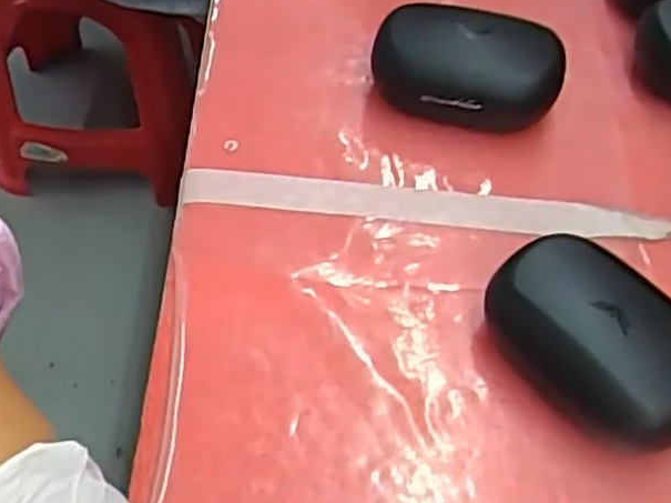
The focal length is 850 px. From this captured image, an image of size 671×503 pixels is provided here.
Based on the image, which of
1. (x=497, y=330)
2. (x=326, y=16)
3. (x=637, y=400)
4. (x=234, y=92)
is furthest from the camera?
(x=326, y=16)

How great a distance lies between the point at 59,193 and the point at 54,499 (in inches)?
48.36

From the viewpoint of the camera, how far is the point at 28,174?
1344mm

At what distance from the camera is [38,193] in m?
1.35

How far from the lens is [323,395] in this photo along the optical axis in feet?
1.04

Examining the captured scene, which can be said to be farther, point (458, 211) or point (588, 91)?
point (588, 91)

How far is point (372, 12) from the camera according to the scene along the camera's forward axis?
452 millimetres

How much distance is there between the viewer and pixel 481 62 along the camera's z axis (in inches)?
14.90

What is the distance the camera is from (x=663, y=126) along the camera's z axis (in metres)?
0.41

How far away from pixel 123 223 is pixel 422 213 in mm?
1006

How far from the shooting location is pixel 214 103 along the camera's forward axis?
0.41 meters

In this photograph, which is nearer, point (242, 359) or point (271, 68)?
point (242, 359)

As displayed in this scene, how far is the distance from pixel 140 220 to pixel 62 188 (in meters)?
0.16

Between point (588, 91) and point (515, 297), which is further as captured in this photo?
point (588, 91)

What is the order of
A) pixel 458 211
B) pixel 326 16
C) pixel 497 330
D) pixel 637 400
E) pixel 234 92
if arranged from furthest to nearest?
1. pixel 326 16
2. pixel 234 92
3. pixel 458 211
4. pixel 497 330
5. pixel 637 400

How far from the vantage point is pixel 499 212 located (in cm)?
36.8

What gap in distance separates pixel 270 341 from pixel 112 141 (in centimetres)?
99.9

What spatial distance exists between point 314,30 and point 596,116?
5.88 inches

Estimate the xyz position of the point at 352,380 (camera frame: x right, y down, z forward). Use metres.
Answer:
(0.006, 0.049, 0.319)

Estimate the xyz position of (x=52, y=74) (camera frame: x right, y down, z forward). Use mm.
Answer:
(-527, -329, 1558)

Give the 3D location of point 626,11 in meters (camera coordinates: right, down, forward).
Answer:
(0.149, -0.123, 0.443)

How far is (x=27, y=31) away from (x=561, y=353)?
52.64 inches

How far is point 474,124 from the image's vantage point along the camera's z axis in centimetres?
39.6
